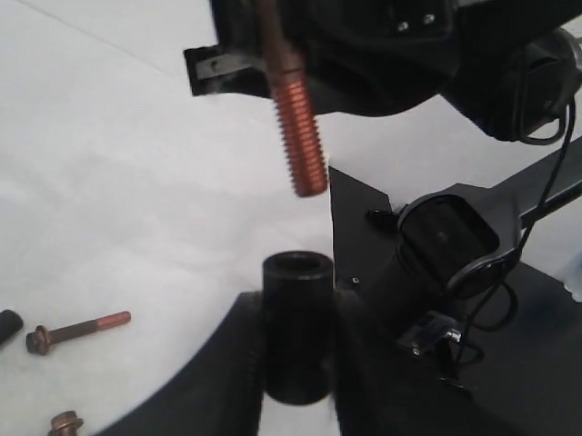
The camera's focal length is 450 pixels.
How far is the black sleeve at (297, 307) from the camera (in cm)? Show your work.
True size ≈ 3.6 cm
Endpoints: (297, 251), (297, 405)
Size in the image = 405 - 251 = 154 px
Depth = focal length * true size / size in the image = 450 * 3.6 / 154 = 10.5 cm
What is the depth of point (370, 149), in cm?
76.4
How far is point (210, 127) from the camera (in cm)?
64.3
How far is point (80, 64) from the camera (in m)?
0.599
